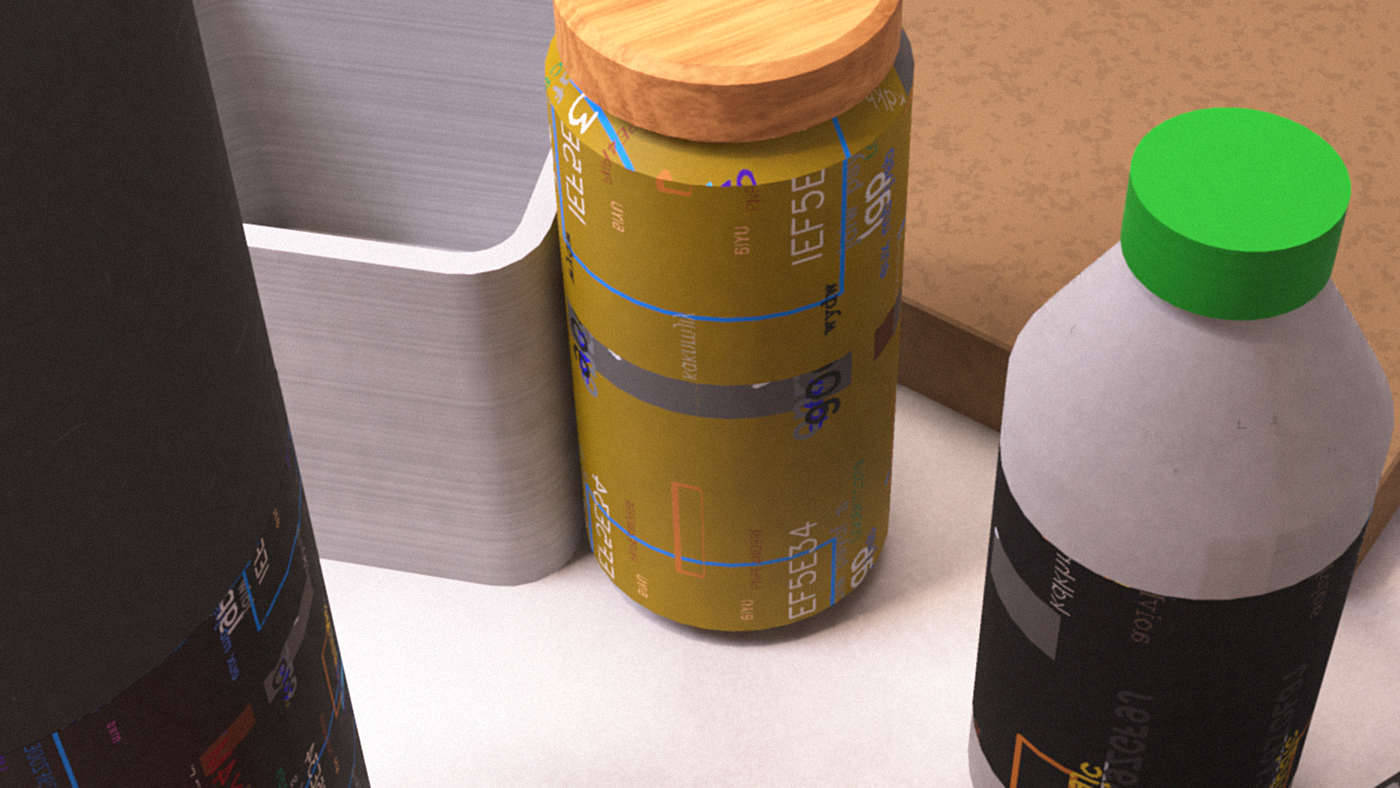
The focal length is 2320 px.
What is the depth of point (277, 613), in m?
0.272
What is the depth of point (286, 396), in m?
0.426
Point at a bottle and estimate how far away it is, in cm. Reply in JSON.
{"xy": [1182, 478], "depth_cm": 33.0}
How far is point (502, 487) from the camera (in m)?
0.433
